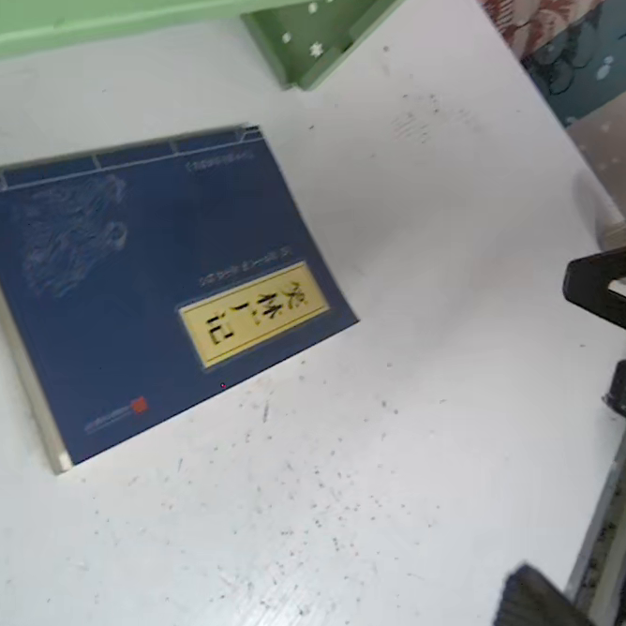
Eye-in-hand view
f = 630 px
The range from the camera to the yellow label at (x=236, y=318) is 33.1 cm.
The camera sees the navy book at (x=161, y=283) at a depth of 31.7 cm.
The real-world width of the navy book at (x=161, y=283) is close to 13.0 cm.
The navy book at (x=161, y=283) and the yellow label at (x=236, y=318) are 4.4 cm apart.
